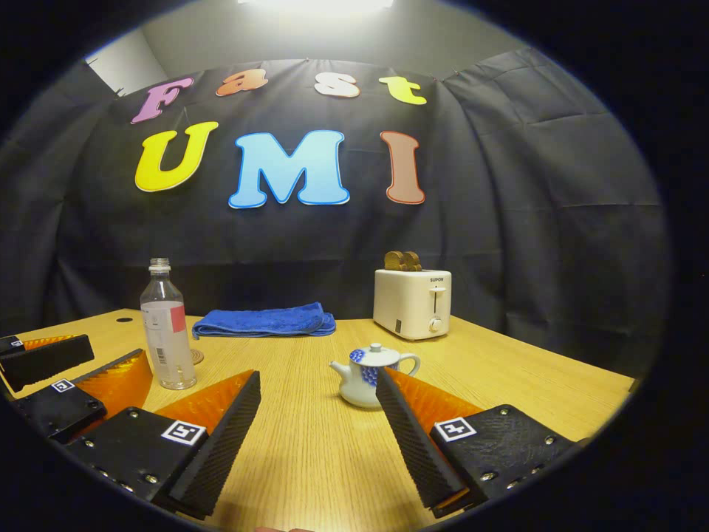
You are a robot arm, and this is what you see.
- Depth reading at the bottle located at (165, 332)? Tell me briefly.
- Measured from the camera, the bottle located at (165, 332) is 21.3 centimetres away.
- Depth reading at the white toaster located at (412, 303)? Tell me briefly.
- Measured from the camera, the white toaster located at (412, 303) is 48.8 centimetres away.
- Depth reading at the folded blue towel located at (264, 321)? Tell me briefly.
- Measured from the camera, the folded blue towel located at (264, 321) is 52.4 centimetres away.
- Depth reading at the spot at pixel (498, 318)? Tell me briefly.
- Measured from the camera, the spot at pixel (498, 318) is 67.1 centimetres away.
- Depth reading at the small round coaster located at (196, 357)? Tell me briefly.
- Measured from the camera, the small round coaster located at (196, 357) is 32.0 centimetres away.
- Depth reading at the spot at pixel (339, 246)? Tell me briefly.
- Measured from the camera, the spot at pixel (339, 246) is 67.7 centimetres away.
